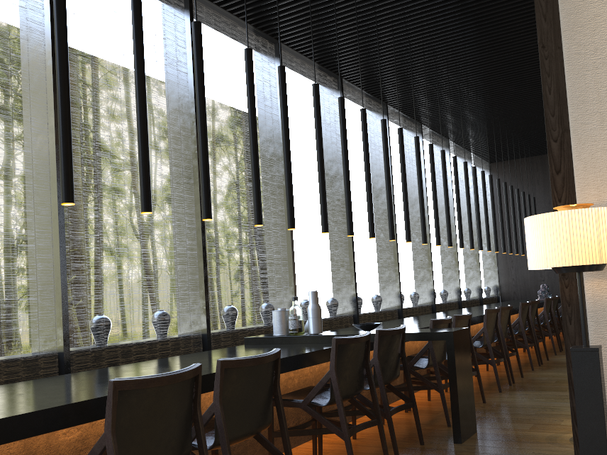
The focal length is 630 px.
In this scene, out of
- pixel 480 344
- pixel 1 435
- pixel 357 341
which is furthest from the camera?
pixel 480 344

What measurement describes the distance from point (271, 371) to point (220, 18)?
14.6ft

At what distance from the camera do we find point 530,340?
7.87 metres

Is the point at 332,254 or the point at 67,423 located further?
the point at 332,254

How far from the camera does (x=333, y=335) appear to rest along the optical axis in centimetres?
472

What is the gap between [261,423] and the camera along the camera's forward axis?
113 inches

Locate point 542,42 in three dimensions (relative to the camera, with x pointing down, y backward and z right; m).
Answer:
(-0.83, -2.85, 1.08)

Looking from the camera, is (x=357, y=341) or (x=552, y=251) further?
(x=357, y=341)

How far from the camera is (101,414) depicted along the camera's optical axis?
2596mm

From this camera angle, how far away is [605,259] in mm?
2269

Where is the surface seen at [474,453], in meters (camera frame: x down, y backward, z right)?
(1.44, -3.89, 1.08)

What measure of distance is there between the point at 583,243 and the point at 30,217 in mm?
3475

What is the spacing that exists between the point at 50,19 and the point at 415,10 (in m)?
3.69

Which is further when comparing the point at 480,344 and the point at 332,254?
the point at 332,254

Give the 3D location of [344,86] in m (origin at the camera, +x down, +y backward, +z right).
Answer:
(-1.92, -8.68, 0.57)

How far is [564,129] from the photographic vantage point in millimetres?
2795

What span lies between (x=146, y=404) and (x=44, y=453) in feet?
2.75

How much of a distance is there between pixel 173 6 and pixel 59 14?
3.04m

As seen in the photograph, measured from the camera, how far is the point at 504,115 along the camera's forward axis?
1076cm

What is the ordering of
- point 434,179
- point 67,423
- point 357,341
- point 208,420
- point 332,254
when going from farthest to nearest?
point 332,254 > point 434,179 > point 357,341 > point 208,420 > point 67,423

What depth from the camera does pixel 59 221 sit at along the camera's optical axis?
4.37 metres

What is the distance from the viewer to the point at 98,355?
15.1 ft

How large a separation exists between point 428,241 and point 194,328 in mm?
6167
